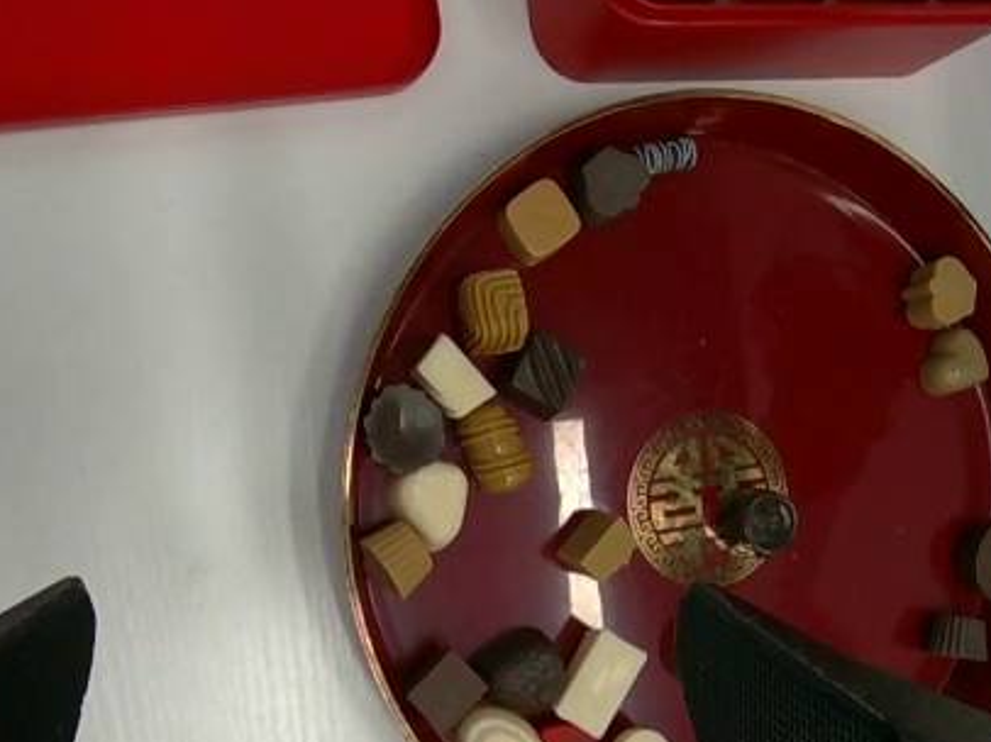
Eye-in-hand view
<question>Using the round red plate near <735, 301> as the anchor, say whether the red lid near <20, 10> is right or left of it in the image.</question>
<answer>left</answer>
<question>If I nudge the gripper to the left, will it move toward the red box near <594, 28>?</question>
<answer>No.</answer>
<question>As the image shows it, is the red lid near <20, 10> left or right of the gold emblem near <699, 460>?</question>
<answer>left</answer>
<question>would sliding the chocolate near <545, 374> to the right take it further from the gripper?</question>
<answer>Yes.</answer>
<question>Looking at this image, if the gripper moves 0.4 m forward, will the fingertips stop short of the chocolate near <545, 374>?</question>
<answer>No.</answer>
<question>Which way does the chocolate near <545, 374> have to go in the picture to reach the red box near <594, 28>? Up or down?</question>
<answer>up</answer>
